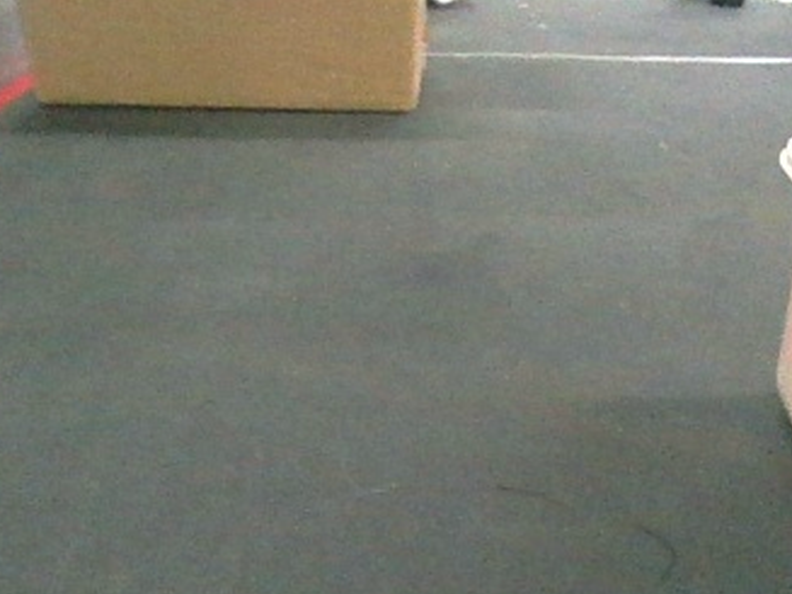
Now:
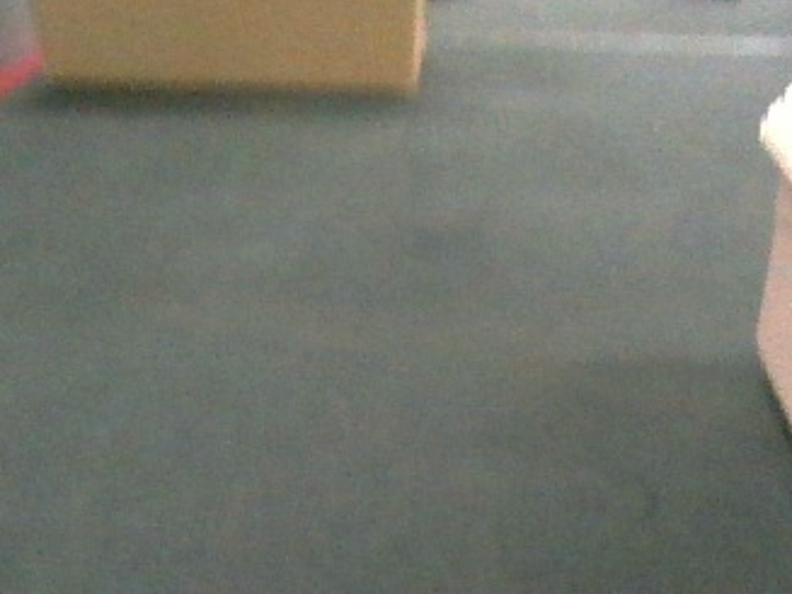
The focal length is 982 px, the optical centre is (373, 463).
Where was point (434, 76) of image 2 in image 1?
[435, 94]
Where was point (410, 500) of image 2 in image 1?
[415, 555]
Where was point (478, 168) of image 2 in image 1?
[481, 191]
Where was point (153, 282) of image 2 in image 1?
[146, 315]
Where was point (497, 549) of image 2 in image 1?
out of view
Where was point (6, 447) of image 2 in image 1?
out of view
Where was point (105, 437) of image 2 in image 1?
[92, 486]
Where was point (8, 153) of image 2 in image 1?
out of view
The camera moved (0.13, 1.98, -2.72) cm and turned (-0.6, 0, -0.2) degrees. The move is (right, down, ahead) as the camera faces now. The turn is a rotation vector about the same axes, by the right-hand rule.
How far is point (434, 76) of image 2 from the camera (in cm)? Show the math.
Same point in image 1: (435, 94)
Lens distortion: small
Corrected for the turn = (435, 94) rotated by (0.6, 0, 0.2) degrees = (437, 82)
Parallax in y = 82 - 76 = 6 px, too small to triangulate
Depth ~ 125.3 cm
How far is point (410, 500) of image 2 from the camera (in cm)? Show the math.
Same point in image 1: (415, 555)
Lens distortion: small
Corrected for the turn = (415, 555) rotated by (0.6, 0, 0.2) degrees = (415, 545)
Parallax in y = 545 - 500 = 45 px
Pixels from centre = 545 - 463 = 82 px
Depth = (focal length * move down - pixels from centre * move ahead) / parallax = (982 * 1.98 - 82 * (-2.72)) / 45 = (1944.36 - (-223.04)) / 45 = 2167.4 / 45 = 48.2 cm
